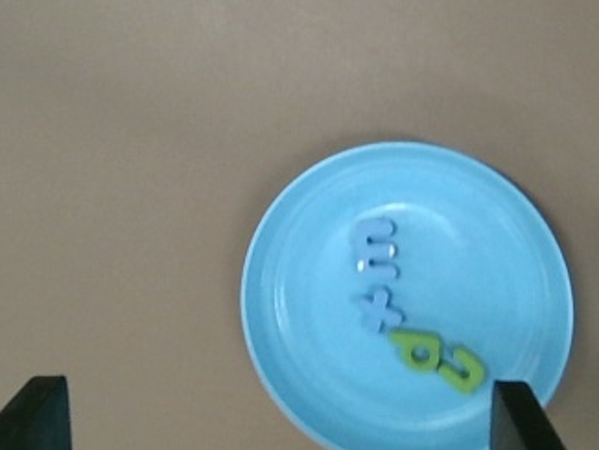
**Question:** distance from camera to the point at <480, 139>, in inches?
**Answer:** around 17.0 in

**Question:** Give me the range from the camera to the blue plate at pixel <303, 329>. In inches, please.
**Answer:** around 18.4 in

**Question:** Give the depth of the point at <321, 262> relative to the camera. In inches, please.
**Answer:** around 18.2 in

**Question:** What distance is the point at <564, 233> from the camera at, in inches?
**Answer:** around 16.8 in

**Question:** depth from camera for the point at <299, 71>
In inches, please.
**Answer:** around 17.8 in

